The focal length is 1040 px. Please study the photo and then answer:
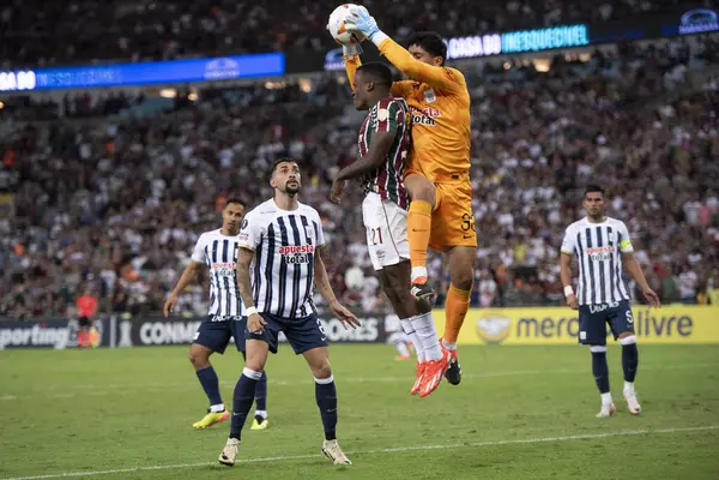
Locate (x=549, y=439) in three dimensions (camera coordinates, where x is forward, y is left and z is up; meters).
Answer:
(10.88, -1.98, -2.08)

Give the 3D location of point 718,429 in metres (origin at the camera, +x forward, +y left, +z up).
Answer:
(11.27, -3.88, -2.04)

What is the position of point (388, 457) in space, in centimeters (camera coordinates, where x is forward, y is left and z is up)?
(984, -28, -205)

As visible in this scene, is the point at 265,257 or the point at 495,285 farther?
the point at 495,285

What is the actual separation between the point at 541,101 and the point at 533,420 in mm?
24521

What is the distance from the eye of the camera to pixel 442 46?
8875mm

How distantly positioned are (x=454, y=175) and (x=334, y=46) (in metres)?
30.6

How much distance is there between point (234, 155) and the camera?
4009 cm

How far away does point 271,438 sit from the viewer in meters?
11.8

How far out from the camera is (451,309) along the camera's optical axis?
30.4ft

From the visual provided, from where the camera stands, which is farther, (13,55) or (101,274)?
(13,55)

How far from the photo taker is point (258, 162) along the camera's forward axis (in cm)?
3925

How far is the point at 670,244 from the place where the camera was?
28.7 meters

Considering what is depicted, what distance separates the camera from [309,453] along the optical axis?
10469 mm

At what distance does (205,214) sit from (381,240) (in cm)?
2835

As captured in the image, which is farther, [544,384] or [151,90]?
[151,90]

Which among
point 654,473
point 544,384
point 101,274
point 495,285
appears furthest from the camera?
point 101,274

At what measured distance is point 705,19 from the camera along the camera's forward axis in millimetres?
32375

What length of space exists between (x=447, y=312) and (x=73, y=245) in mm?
29422

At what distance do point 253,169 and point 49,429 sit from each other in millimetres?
26269

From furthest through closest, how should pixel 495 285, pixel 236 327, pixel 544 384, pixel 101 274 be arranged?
pixel 101 274 > pixel 495 285 > pixel 544 384 > pixel 236 327

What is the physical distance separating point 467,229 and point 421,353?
1143 mm

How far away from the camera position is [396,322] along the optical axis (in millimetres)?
27562
